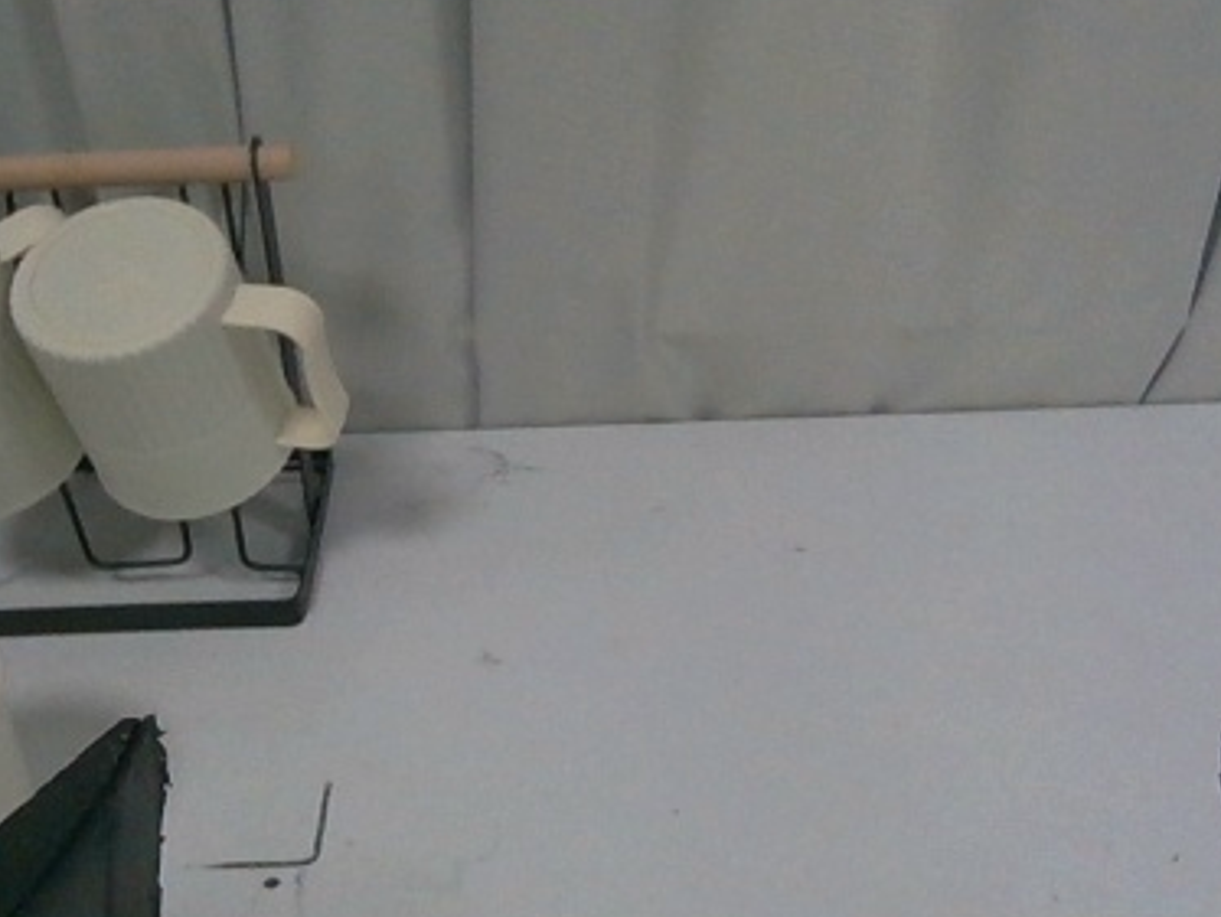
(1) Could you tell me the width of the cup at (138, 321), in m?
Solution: 0.087 metres
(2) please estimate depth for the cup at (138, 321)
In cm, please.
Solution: 42.9 centimetres
